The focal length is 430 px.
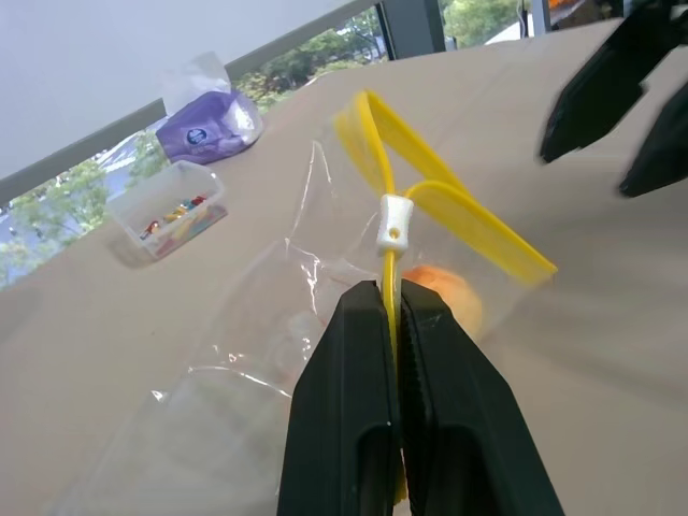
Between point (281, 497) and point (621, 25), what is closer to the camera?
point (281, 497)

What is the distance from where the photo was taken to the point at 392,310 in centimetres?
8.0

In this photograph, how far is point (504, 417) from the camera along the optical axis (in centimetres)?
6.1

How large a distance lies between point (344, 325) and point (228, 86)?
533 millimetres

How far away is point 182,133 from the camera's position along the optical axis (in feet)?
1.653

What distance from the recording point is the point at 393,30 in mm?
1016

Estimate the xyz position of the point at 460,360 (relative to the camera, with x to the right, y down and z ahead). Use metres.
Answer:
(0.019, 0.016, 0.067)

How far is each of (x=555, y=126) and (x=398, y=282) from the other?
0.469 feet

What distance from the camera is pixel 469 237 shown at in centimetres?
14.4

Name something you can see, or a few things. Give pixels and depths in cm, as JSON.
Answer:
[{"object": "white slider", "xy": [396, 219], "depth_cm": 9.4}]

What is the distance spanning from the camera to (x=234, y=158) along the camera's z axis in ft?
1.713

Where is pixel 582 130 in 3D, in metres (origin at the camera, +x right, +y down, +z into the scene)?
(0.105, -0.058, 0.185)

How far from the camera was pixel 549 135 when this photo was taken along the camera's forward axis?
0.187 m

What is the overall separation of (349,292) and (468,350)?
2.6 centimetres

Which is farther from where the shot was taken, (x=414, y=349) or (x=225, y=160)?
(x=225, y=160)

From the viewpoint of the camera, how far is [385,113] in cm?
11.5

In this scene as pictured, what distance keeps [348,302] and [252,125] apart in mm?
505
